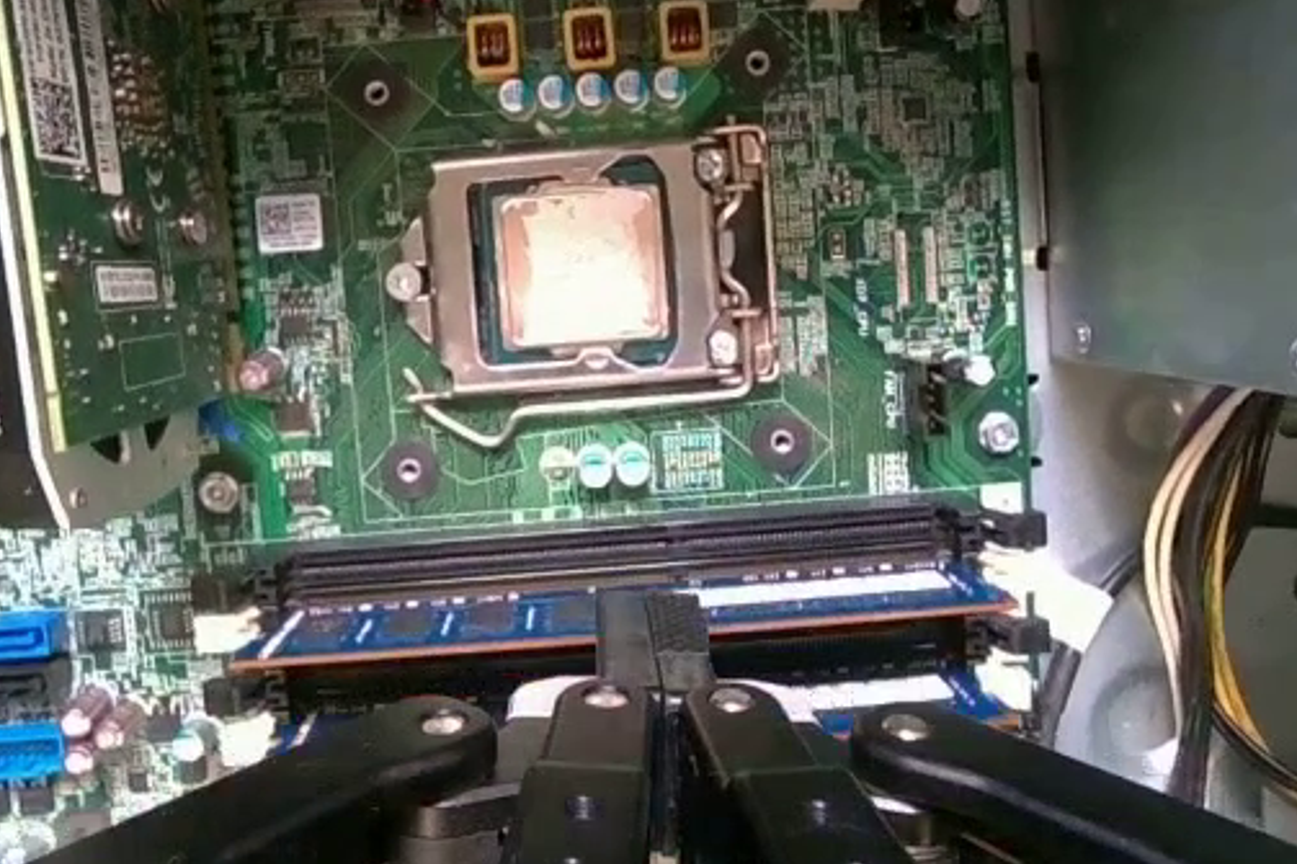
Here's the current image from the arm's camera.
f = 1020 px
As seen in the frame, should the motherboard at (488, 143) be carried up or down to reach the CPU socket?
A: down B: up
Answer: A
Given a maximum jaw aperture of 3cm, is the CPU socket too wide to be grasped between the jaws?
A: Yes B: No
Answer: A
